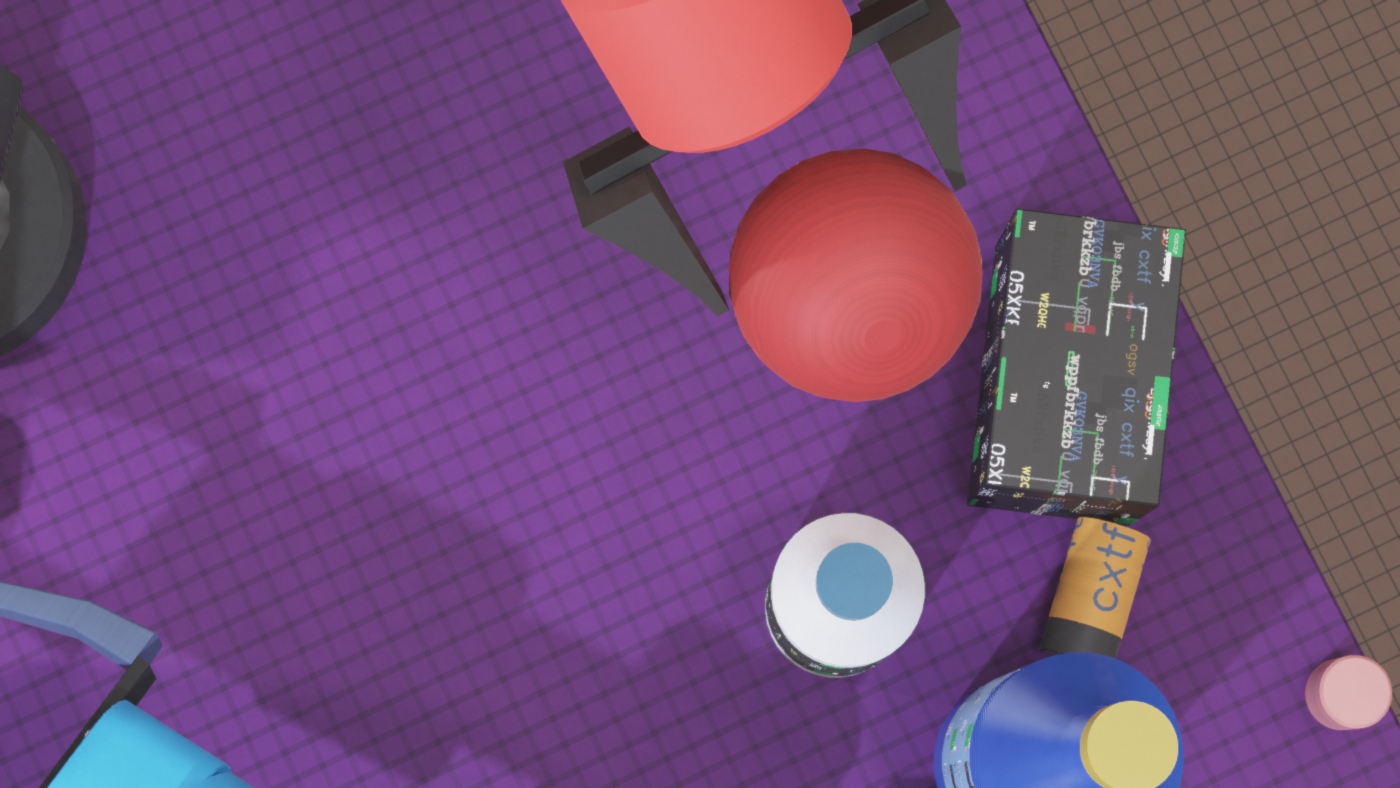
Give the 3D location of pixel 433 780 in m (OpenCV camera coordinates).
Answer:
(-0.117, 0.170, 1.180)

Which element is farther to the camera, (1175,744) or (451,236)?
(451,236)

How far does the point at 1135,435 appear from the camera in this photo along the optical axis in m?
1.13

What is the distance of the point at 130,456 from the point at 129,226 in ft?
0.34

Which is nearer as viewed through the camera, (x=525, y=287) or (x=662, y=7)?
(x=662, y=7)

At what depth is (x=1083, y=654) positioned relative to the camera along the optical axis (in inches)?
39.45

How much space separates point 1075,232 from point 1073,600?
0.16 metres

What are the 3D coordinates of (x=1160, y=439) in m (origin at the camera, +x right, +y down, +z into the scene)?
(0.193, 0.019, 1.125)

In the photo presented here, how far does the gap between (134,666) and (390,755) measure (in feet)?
0.53

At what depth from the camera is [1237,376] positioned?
2077 mm

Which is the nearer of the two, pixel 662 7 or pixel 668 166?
pixel 662 7

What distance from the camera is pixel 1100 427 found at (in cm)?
112.6

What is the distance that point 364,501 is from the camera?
1198 millimetres

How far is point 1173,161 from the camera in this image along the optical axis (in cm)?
210.3

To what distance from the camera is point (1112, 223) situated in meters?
1.14

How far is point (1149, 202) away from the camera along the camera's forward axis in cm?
209.8

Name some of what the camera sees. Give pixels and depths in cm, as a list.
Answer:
- bottle (1062,730): 94.8 cm
- cylinder (1348,693): 115.8 cm

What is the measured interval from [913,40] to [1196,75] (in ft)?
4.41
